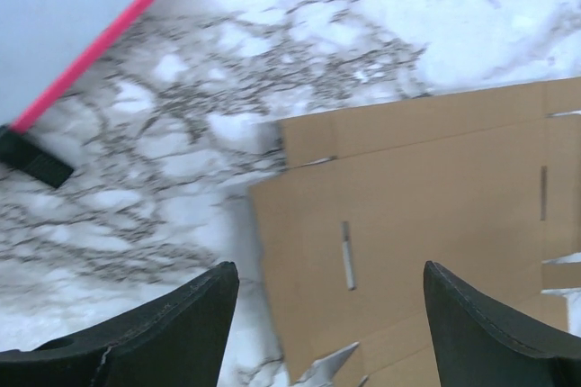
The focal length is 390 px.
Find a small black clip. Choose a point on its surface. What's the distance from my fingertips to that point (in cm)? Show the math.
Where the fingertips would meet: at (329, 270), depth ≈ 14.9 cm
Small black clip: at (9, 146), depth ≈ 14.5 cm
Ahead = object depth − fingertip depth = 14.5 − 14.9 = -0.4 cm
Right of the fingertips ≈ -12.1 cm
Down from the fingertips ≈ -4.7 cm
Distance = √(ahead² + right² + down²) = √((-0.4)² + (-12.1)² + (-4.7)²) = 13.0 cm
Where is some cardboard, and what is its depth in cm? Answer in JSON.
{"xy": [462, 180], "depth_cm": 30.0}
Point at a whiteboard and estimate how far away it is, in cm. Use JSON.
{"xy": [28, 36], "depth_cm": 13.8}
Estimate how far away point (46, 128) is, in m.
0.178
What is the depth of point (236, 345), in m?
0.237
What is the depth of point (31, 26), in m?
0.137
